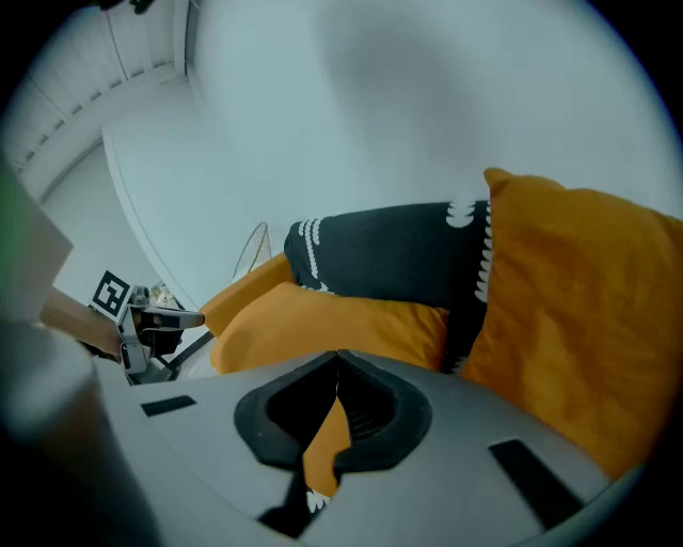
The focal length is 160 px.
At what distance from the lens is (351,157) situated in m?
0.366

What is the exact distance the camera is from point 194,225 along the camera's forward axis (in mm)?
1070

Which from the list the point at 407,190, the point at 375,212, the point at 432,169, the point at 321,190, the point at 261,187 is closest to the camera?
the point at 432,169

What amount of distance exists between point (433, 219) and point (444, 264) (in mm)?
85

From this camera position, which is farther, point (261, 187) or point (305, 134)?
point (261, 187)

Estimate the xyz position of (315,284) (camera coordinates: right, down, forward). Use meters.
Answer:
(-0.111, 0.068, 0.711)

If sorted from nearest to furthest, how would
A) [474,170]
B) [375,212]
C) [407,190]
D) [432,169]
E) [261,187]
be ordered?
[474,170]
[432,169]
[407,190]
[375,212]
[261,187]

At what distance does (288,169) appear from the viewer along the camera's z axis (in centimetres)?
56.8

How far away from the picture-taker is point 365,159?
344 mm

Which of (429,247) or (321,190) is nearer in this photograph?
(429,247)

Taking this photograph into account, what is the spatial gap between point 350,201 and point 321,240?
0.180m

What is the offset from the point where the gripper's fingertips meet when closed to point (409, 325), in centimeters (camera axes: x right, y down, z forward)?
(13.2, 4.8, 16.3)

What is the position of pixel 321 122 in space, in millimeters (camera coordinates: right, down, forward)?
(-50, -404, 350)

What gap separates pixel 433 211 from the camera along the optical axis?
10.58 inches

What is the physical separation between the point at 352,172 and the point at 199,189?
1443 millimetres

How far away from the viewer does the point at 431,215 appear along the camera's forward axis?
270mm

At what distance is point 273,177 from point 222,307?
645 mm

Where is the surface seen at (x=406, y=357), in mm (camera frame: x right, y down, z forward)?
(107, 143, 233)

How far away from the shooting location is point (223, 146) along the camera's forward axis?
3.234 feet

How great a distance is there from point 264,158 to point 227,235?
36.14 inches

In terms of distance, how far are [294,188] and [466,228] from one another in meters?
0.602

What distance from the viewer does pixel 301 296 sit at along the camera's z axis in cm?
40.1

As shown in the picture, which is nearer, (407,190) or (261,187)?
(407,190)

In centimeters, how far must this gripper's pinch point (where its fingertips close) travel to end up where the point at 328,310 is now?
23.2

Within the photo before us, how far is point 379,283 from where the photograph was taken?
404 mm

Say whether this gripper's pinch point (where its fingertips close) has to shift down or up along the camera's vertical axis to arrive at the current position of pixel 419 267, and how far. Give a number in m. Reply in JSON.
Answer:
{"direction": "up", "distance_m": 0.057}

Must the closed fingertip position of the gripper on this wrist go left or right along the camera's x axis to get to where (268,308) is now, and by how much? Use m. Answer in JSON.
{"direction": "left", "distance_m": 0.181}
